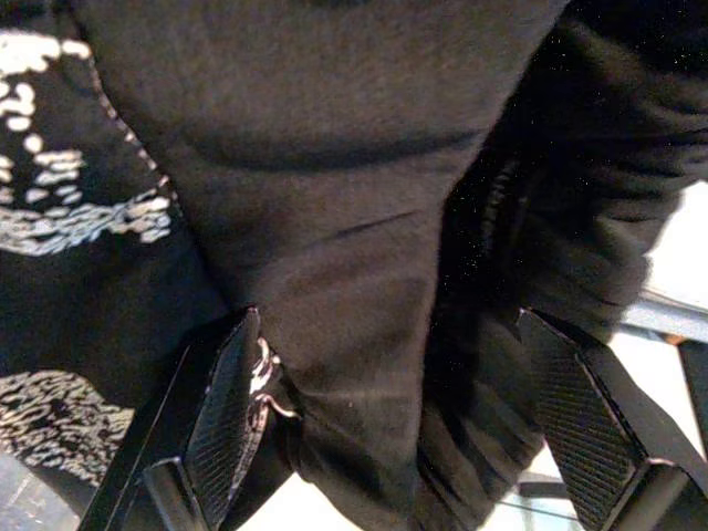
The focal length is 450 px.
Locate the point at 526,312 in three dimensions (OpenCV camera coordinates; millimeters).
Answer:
(43, 13, 111)

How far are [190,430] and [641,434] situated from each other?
0.232ft

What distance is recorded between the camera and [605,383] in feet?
0.261

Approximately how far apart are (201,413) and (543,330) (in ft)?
0.244

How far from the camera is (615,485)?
0.237 feet

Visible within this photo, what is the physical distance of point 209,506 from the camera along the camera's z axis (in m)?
0.078

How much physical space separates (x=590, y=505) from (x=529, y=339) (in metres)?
0.038

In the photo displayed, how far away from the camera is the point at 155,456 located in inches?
2.64

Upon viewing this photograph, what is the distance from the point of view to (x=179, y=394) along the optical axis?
3.02 inches

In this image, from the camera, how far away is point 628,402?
2.96 inches

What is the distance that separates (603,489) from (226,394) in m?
0.068

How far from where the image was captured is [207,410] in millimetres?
75

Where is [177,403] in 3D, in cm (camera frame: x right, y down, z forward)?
(-2.9, 2.4, 7.5)

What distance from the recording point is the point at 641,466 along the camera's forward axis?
0.222 feet

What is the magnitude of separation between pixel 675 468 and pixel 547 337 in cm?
3.6

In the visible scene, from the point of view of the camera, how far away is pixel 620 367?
83mm

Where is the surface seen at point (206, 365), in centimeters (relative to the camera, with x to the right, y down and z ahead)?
(-2.7, 1.9, 8.2)
